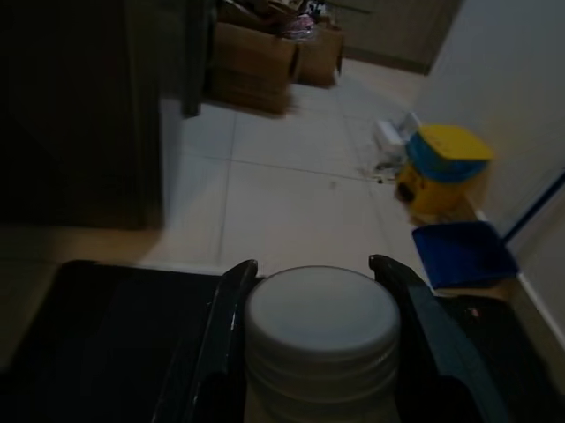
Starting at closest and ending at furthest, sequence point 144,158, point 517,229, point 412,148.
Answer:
point 144,158
point 517,229
point 412,148

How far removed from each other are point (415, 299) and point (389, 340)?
0.01 m

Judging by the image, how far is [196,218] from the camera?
106.8 cm

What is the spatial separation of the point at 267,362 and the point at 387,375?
2.4 cm

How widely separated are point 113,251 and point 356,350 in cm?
96.7

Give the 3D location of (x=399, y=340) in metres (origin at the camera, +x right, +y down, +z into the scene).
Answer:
(0.024, 0.028, 0.075)

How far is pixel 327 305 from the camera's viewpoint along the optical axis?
78mm

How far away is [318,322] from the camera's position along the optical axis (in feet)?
0.24

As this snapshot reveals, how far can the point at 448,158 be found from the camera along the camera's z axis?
44.29 inches

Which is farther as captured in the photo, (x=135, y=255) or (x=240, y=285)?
(x=135, y=255)

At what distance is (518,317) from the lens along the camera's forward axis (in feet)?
3.28

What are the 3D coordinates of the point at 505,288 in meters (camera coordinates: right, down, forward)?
(0.655, 0.237, 1.056)

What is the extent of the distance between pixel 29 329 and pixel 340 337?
920 mm

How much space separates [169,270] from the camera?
0.91 meters

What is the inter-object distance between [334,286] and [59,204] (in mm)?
973

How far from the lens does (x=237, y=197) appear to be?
117.3 cm

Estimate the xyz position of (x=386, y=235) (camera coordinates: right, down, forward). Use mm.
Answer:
(337, 91, 1177)

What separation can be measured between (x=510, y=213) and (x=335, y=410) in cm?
121.9

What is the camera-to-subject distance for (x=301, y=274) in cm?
8.8

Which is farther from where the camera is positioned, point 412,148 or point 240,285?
point 412,148

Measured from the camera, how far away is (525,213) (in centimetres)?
99.9

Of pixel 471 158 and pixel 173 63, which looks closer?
pixel 173 63

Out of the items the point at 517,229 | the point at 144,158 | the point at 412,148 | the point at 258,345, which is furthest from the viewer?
the point at 412,148
